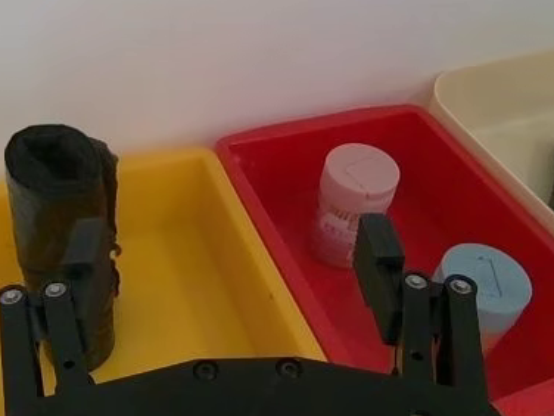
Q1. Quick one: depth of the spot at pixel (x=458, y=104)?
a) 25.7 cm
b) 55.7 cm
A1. b)

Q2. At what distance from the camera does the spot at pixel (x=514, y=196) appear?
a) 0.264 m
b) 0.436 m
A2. b)

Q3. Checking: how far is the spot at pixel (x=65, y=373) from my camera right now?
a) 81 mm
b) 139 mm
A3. b)

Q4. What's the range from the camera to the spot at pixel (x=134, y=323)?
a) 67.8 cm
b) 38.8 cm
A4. b)

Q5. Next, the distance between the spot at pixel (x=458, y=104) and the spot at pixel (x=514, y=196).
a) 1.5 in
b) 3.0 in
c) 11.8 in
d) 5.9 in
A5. d)

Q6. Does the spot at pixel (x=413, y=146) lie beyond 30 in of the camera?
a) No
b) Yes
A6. a)

